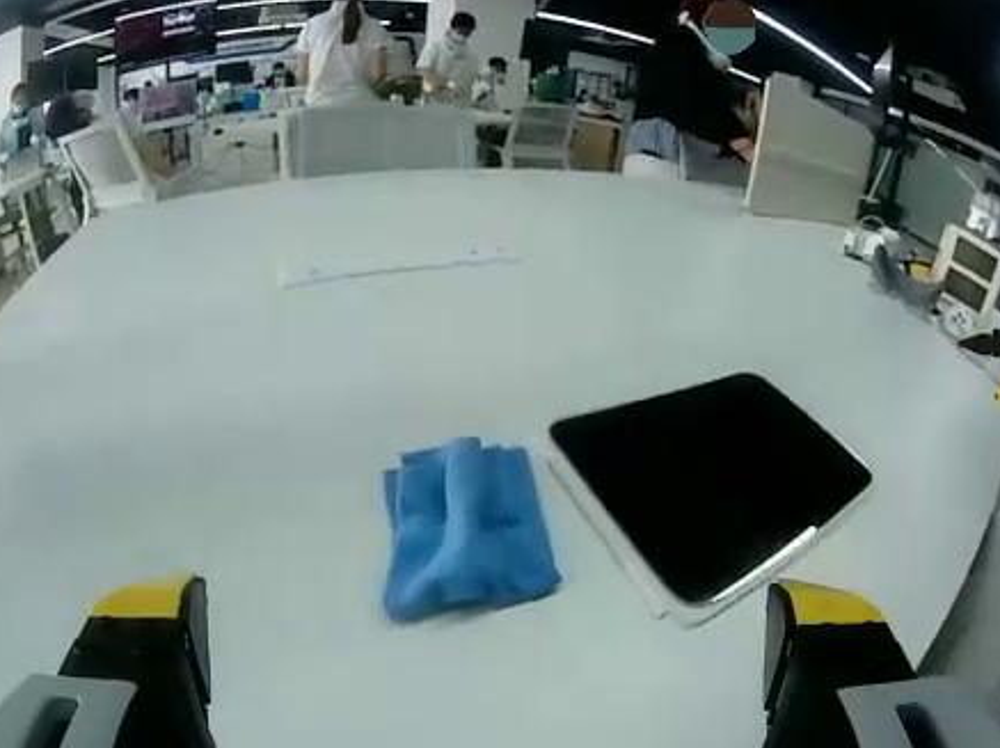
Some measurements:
Not the length, the width: how wide is the blue cleaning cloth at (472, 547) (mm)? A rough figure will do. Answer in JSON.

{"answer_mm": 84}

Looking at this photo, what's the depth of the blue cleaning cloth at (472, 547) (mm)? A rough figure will do. Answer in JSON.

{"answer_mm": 236}

